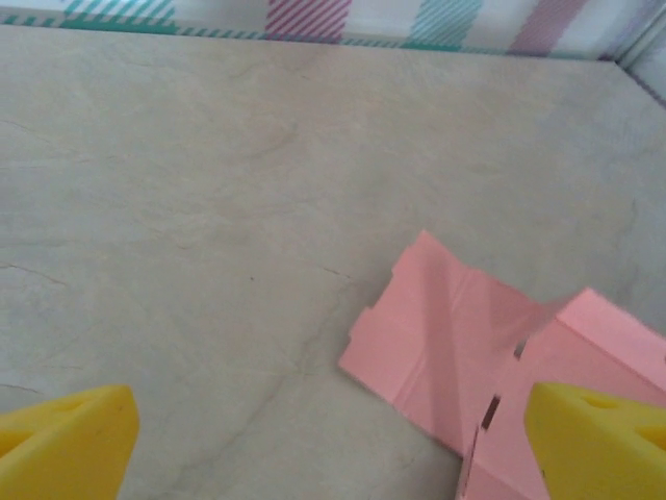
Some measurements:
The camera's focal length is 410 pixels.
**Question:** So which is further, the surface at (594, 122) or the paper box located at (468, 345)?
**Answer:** That's the surface at (594, 122).

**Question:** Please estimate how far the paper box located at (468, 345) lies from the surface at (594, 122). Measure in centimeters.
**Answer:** Looks like 41.0 centimeters.

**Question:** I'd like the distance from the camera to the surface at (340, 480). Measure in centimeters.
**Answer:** 19.4 centimeters.

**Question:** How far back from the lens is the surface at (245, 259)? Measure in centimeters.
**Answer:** Maybe 24.7 centimeters.

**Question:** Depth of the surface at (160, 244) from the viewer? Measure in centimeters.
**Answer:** 23.7 centimeters or so.

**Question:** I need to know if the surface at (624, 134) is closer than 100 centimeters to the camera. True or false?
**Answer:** True

